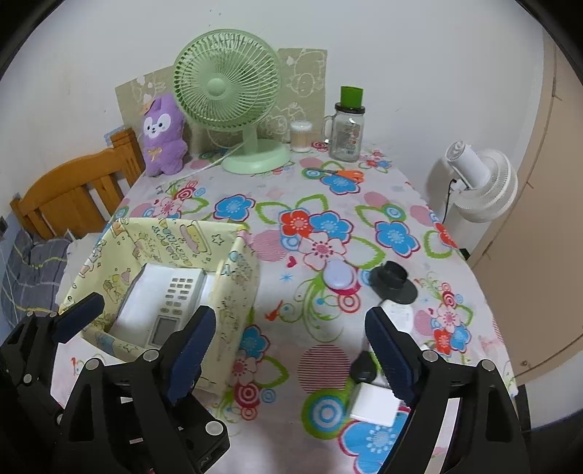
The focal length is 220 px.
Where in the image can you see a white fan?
[481, 182]

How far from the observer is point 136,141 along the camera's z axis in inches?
19.65

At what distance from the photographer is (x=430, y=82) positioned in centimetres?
44.0

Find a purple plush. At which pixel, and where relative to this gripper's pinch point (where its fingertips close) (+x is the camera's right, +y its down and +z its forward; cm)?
(161,135), offset (-31.6, -31.8, 30.7)

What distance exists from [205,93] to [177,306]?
0.347 metres

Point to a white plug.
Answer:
(399,314)

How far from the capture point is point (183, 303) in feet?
0.767

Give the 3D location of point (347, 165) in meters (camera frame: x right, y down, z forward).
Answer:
(0.138, -0.202, 0.499)

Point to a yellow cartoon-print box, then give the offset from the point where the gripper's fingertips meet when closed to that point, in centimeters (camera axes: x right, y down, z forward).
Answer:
(240, 277), offset (-4.7, -1.0, 7.6)

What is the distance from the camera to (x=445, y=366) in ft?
0.197

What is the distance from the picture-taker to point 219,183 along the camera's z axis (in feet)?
1.503

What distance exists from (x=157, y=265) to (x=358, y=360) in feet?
0.969

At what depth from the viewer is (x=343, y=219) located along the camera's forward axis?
1.206 ft

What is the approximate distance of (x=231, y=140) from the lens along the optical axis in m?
0.574

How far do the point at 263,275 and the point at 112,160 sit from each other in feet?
2.063

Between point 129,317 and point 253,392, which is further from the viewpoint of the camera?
point 129,317

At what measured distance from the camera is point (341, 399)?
18.9 centimetres

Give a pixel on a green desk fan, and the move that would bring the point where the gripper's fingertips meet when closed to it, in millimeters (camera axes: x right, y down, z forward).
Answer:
(233, 106), offset (-101, -288, 198)

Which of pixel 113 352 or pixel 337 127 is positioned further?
pixel 337 127

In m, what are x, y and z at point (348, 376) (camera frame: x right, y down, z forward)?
(0.063, 0.135, 0.206)

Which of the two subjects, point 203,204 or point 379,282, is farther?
point 203,204

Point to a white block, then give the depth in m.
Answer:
(375, 401), 0.165 m

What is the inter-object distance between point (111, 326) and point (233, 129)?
0.410 meters
